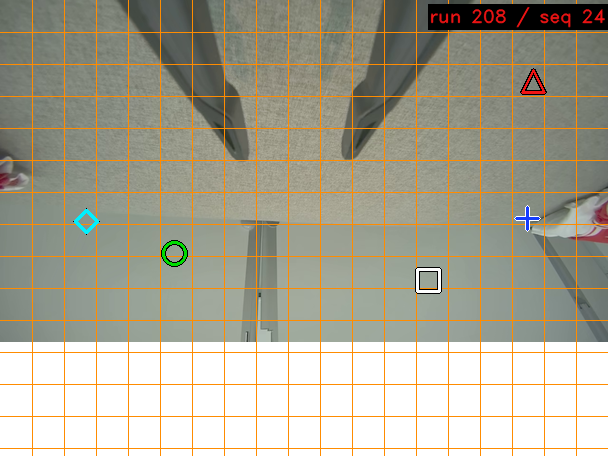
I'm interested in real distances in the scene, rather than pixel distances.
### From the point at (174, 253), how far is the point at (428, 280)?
The distance separating the point at (174, 253) and the point at (428, 280) is roughly 586 mm.

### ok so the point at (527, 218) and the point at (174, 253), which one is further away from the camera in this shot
When the point at (527, 218) and the point at (174, 253) are compared by camera distance, the farther is the point at (174, 253).

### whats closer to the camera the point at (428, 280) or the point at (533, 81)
Measured from the camera, the closer of the point at (428, 280) and the point at (533, 81) is the point at (533, 81).

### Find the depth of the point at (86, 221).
The depth of the point at (86, 221) is 446 mm.

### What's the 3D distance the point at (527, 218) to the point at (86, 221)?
Straight-line distance, the point at (527, 218) to the point at (86, 221): 782 mm.

